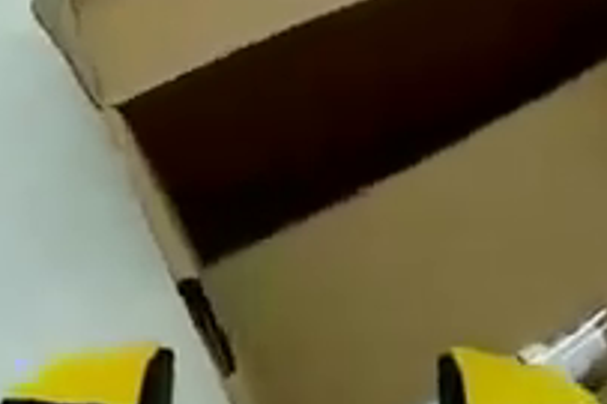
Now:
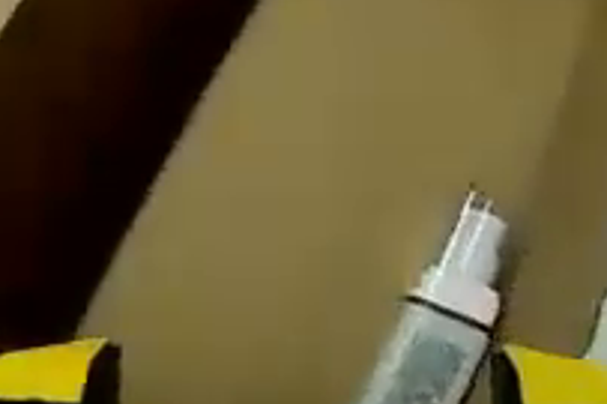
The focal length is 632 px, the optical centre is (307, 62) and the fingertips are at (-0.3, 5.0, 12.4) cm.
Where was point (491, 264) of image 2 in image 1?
[583, 367]
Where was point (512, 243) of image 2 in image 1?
[604, 363]
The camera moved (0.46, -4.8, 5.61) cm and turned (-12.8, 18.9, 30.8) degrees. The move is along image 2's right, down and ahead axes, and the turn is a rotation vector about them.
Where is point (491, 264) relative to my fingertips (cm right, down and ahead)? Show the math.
Match in image 1: (583, 367)
Lens distortion: large, but it mostly cancels out here
Corrected for the turn = (583, 367) rotated by (12.8, -18.9, -30.8) degrees = (422, 88)
Parallax in y = 88 - 264 = -176 px
Pixels from centre = 88 - 62 = 26 px
Depth = (focal length · move down - pixels from centre · move ahead) / parallax = (632 · (-4.8) - 26 · 5.61) / (-176) = (-3033.6 - 145.86) / (-176) = -3179.46 / (-176) = 18.1 cm
Right of the camera ≈ 5.6 cm
Down from the camera ≈ 6.2 cm
From the fingertips = (right, down, depth) - fingertips = (5.6, 6.2, 18.1) - (-0.3, 5.0, 12.4) = (5.9, 1.2, 5.7) cm
Would closing now pinch that exact spot? no
